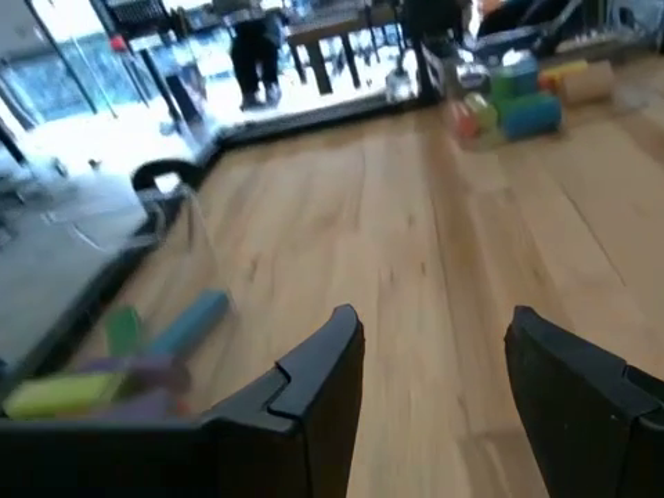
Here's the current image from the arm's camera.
Q1. Camera view: the block @ (53, 396) left or right of the gripper? Tell me briefly.
A1. From the hand's current position, the block @ (53, 396) is to the left.

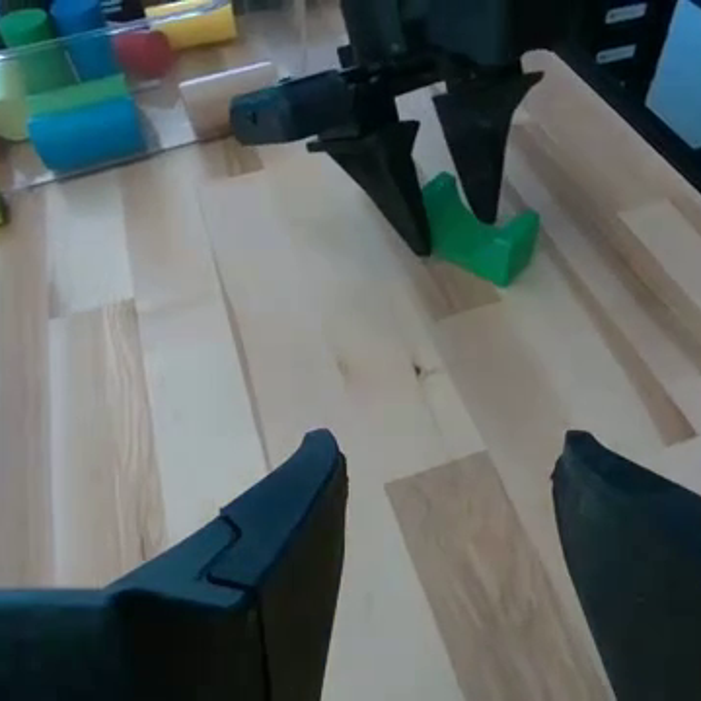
Q2. Camera view: the green bar @ (86, 94) left or right of the gripper? Tell me briefly.
A2. From the hand's current position, the green bar @ (86, 94) is to the left.

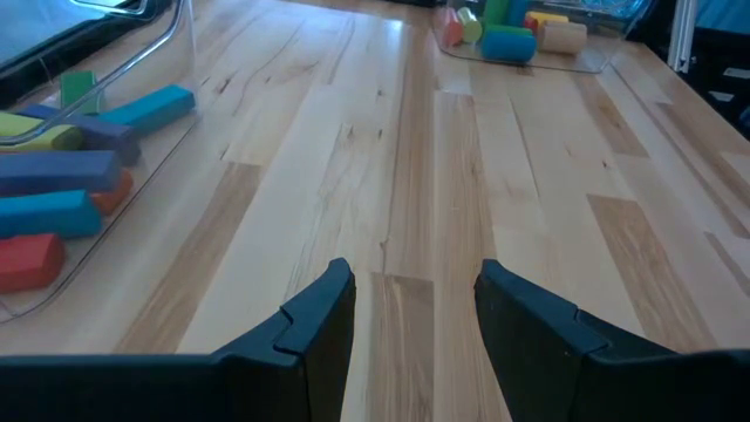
Q3. Camera view: the block @ (32, 253) left or right of the gripper? Tell me briefly.
A3. From the hand's current position, the block @ (32, 253) is to the left.

